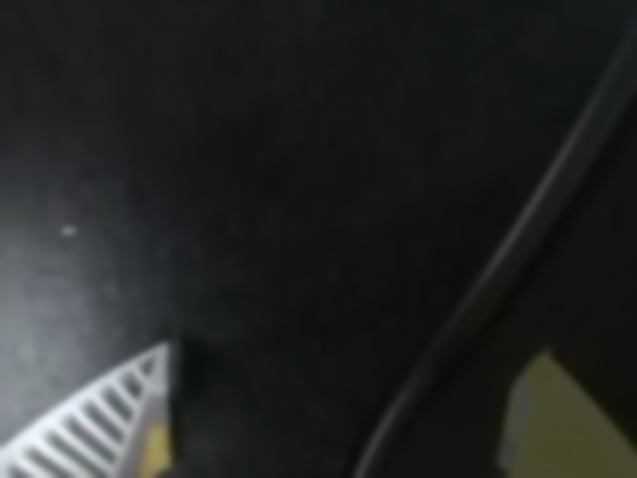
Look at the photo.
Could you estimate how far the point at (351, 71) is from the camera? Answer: By my estimate, the point at (351, 71) is 10.8 centimetres from the camera.
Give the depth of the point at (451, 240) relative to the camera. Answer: The point at (451, 240) has a depth from the camera of 11.3 centimetres.
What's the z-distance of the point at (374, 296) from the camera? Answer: Looking through the camera, the point at (374, 296) is about 11.4 centimetres away.
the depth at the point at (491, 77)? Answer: In this image, the depth of the point at (491, 77) is roughly 10.9 centimetres.
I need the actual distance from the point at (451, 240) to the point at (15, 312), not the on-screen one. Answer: Going straight from the point at (451, 240) to the point at (15, 312) covers 6.6 centimetres.
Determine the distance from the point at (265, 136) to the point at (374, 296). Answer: As the crow flies, the point at (265, 136) to the point at (374, 296) is 2.8 centimetres.
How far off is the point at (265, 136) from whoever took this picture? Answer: Seen from the camera, the point at (265, 136) lies at a depth of 10.8 centimetres.
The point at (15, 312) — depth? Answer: The point at (15, 312) sits 11.1 centimetres from the camera.
